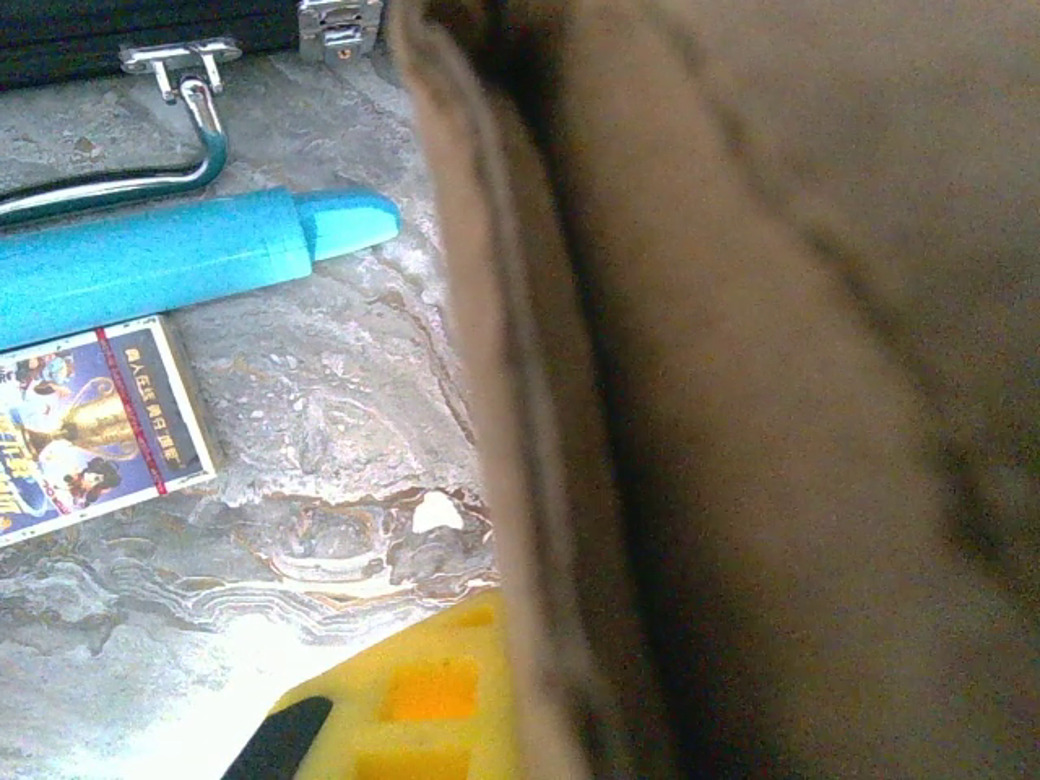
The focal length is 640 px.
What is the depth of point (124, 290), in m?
0.20
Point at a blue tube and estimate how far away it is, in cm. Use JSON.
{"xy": [73, 277], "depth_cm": 19.6}
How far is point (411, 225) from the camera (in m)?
0.26
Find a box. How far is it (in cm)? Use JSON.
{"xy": [103, 434], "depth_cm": 21.3}
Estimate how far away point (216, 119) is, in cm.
21.4
